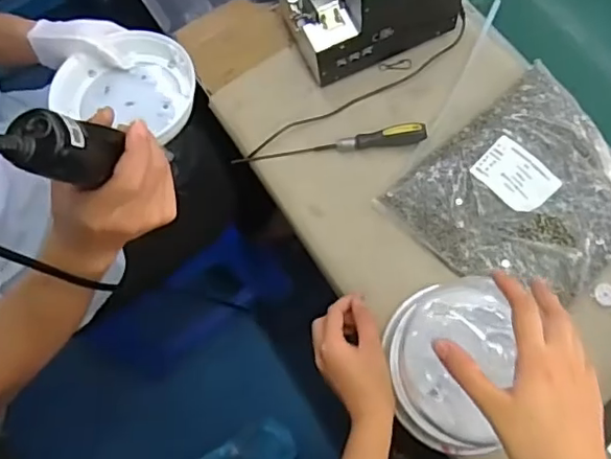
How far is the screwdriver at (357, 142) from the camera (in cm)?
66.0
